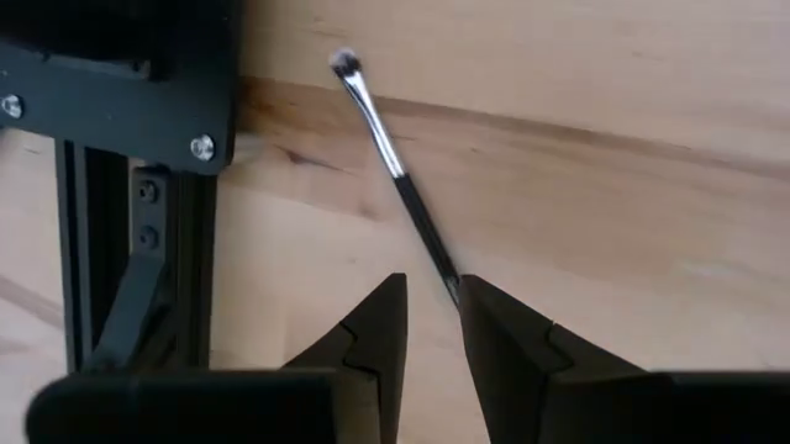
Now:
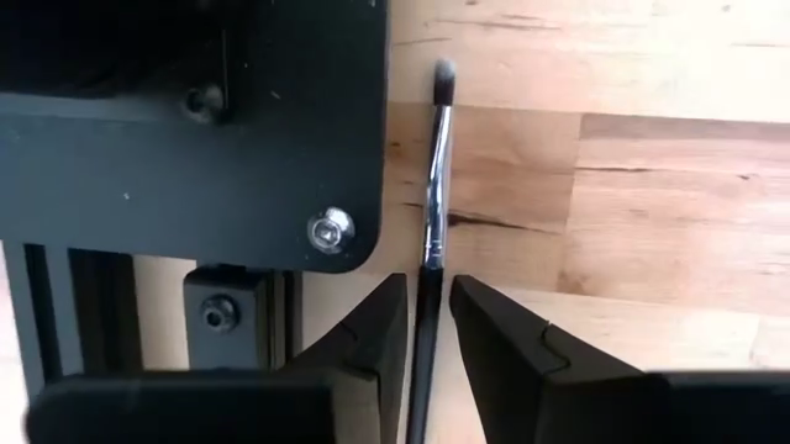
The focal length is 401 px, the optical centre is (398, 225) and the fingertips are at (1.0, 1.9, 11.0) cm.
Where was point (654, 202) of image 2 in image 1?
[418, 161]
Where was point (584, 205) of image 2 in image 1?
[376, 159]
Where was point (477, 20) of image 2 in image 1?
[321, 31]
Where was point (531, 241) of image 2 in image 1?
[344, 179]
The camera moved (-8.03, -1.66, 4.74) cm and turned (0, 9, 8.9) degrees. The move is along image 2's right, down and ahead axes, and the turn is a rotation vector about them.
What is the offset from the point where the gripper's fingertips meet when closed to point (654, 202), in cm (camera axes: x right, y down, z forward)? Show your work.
In image 1: (418, 161)
Lens distortion: small
Without the rotation = (418, 161) rotated by (0, -9, -8.9) degrees = (345, 163)
Disparity in x = 345 - 654 = -309 px
Pixels from centre = 345 - 398 = -53 px
Depth = (focal length × move right - pixels from centre × move ahead) / disparity = (401 × (-8.03) - (-53) × 4.74) / (-309) = (-3220.03 - (-251.22)) / (-309) = -2968.81 / (-309) = 9.6 cm
Right of the camera = (x - centre x) × depth / focal length = (654 - 398) × 9.6 / 401 = 6.1 cm
Down from the camera = (y - centre y) × depth / focal length = (202 - 225) × 9.6 / 401 = -0.6 cm
Offset = (right, down, depth) - fingertips = (6.1, -0.6, 9.6) - (1.0, 1.9, 11.0) = (5.1, -2.5, -1.4) cm
Between the fingers? no
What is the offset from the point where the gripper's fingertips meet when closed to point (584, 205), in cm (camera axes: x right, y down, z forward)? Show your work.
In image 1: (376, 159)
Lens distortion: small
Without the rotation = (376, 159) rotated by (0, -9, -8.9) degrees = (302, 167)
Disparity in x = 302 - 584 = -282 px
Pixels from centre = 302 - 398 = -96 px
Depth = (focal length × move right - pixels from centre × move ahead) / disparity = (401 × (-8.03) - (-96) × 4.74) / (-282) = (-3220.03 - (-455.04)) / (-282) = -2764.99 / (-282) = 9.8 cm
Right of the camera = (x - centre x) × depth / focal length = (584 - 398) × 9.8 / 401 = 4.5 cm
Down from the camera = (y - centre y) × depth / focal length = (205 - 225) × 9.8 / 401 = -0.5 cm
Offset = (right, down, depth) - fingertips = (4.5, -0.5, 9.8) - (1.0, 1.9, 11.0) = (3.5, -2.4, -1.2) cm
Between the fingers? no
